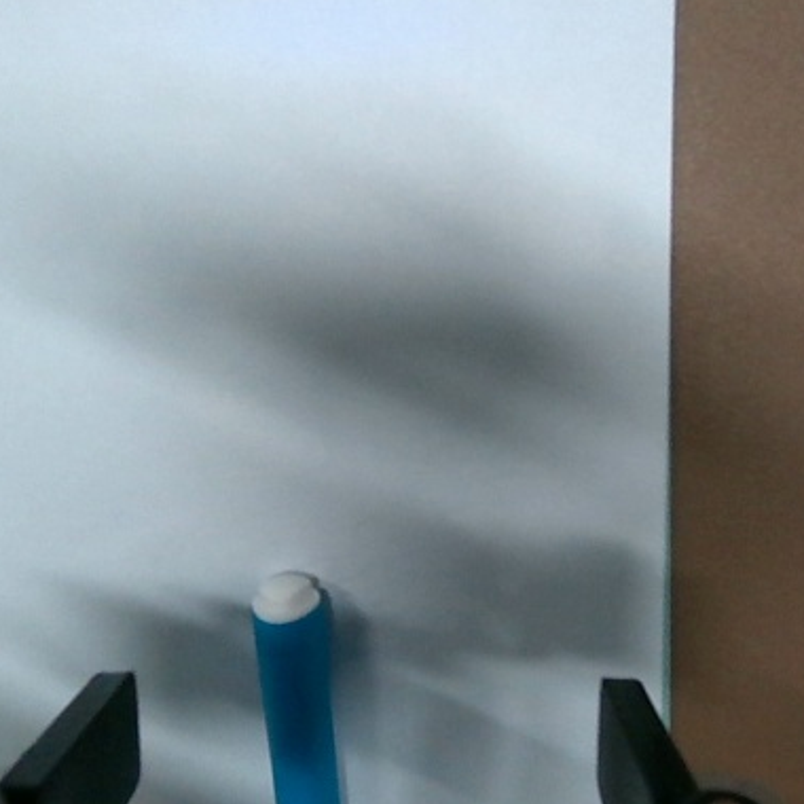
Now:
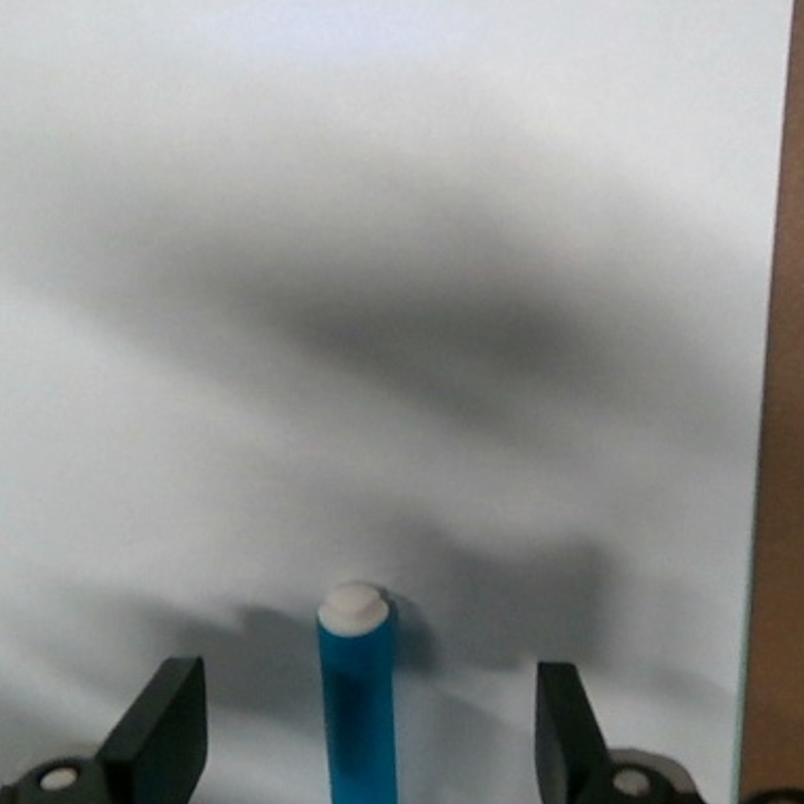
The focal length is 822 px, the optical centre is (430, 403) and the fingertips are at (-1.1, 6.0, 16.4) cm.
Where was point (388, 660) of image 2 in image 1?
[323, 644]
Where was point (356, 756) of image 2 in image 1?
[296, 739]
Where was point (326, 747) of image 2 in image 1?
[266, 732]
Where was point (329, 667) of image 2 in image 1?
[264, 654]
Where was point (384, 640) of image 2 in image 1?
[318, 625]
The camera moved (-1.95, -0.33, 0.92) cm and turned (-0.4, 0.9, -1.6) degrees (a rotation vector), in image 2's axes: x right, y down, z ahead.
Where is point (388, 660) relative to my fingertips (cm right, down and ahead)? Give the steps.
Match in image 1: (323, 644)
Lens distortion: small
With the camera's turn undone = (323, 644) rotated by (0.4, -0.9, 1.6) degrees = (303, 635)
Disparity in x = 303 - 388 = -85 px
Pixels from centre = 303 - 430 = -127 px
Depth = (focal length * move right - pixels from centre * move ahead) / disparity = (822 * (-1.95) - (-127) * 0.92) / (-85) = (-1602.9 - (-116.84)) / (-85) = -1486.06 / (-85) = 17.5 cm
Right of the camera = (x - centre x) * depth / focal length = (388 - 430) * 17.5 / 822 = -0.9 cm
Down from the camera = (y - centre y) * depth / focal length = (660 - 403) * 17.5 / 822 = 5.5 cm
Offset = (right, down, depth) - fingertips = (-0.9, 5.5, 17.5) - (-1.1, 6.0, 16.4) = (0.2, -0.5, 1.1) cm
Between the fingers? maybe
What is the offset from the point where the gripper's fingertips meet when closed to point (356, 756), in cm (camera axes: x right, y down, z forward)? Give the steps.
Match in image 1: (296, 739)
Lens distortion: small
With the camera's turn undone = (296, 739) rotated by (0.4, -0.9, 1.6) degrees = (274, 729)
Disparity in x = 274 - 356 = -82 px
Pixels from centre = 274 - 430 = -156 px
Depth = (focal length * move right - pixels from centre * move ahead) / disparity = (822 * (-1.95) - (-156) * 0.92) / (-82) = (-1602.9 - (-143.52)) / (-82) = -1459.38 / (-82) = 17.8 cm
Right of the camera = (x - centre x) * depth / focal length = (356 - 430) * 17.8 / 822 = -1.6 cm
Down from the camera = (y - centre y) * depth / focal length = (756 - 403) * 17.8 / 822 = 7.6 cm
Offset = (right, down, depth) - fingertips = (-1.6, 7.6, 17.8) - (-1.1, 6.0, 16.4) = (-0.5, 1.6, 1.4) cm
Between the fingers? no
